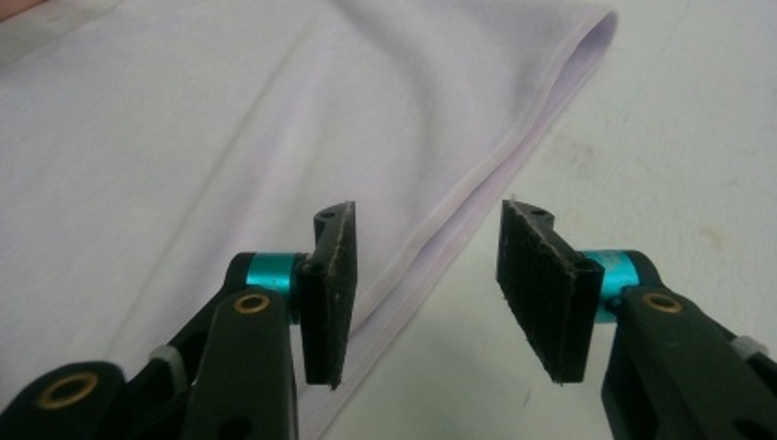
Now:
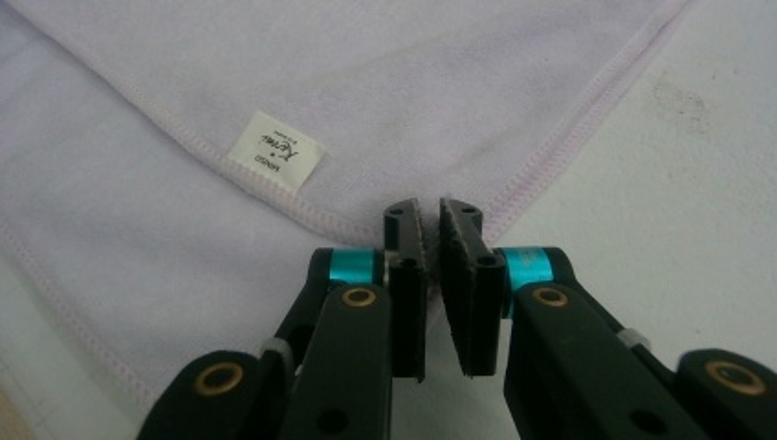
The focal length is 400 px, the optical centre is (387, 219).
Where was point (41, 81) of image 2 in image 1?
[81, 182]
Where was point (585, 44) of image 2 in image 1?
[501, 108]
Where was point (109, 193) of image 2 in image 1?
[129, 267]
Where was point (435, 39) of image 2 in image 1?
[378, 116]
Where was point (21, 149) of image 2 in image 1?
[68, 238]
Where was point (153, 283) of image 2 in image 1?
[159, 333]
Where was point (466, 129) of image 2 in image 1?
[396, 192]
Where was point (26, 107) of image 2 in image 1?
[72, 204]
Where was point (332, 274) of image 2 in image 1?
on the gripper
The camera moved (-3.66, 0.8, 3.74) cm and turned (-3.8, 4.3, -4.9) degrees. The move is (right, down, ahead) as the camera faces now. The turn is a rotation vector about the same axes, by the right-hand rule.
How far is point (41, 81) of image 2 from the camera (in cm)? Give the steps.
In image 1: (81, 182)
Lens distortion: small
With the camera's turn undone = (81, 182) rotated by (3.8, -4.3, 4.9) degrees = (33, 122)
Disparity in y = 122 - 81 = 41 px
Pixels from centre = 122 - 219 = -97 px
Depth = (focal length × move down - pixels from centre × move ahead) / disparity = (400 × 0.8 - (-97) × 3.74) / 41 = (320 - (-362.78)) / 41 = 682.78 / 41 = 16.7 cm
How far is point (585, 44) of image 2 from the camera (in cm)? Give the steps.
In image 1: (501, 108)
Lens distortion: small
With the camera's turn undone = (501, 108) rotated by (3.8, -4.3, 4.9) degrees = (481, 90)
Disparity in x = 481 - 585 = -104 px
Pixels from centre = 481 - 387 = 94 px
Depth = (focal length × move right - pixels from centre × move ahead) / disparity = (400 × (-3.66) - 94 × 3.74) / (-104) = (-1464 - 351.56) / (-104) = -1815.56 / (-104) = 17.5 cm
